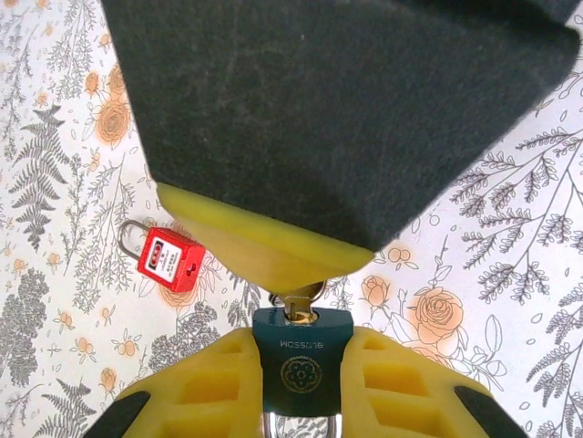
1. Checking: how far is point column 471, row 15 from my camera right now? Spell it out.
four centimetres
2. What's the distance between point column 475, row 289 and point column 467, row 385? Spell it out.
sixteen centimetres
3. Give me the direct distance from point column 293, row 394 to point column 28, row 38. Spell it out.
fifty-two centimetres
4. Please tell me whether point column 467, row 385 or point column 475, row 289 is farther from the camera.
point column 475, row 289
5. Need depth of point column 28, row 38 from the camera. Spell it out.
forty-one centimetres
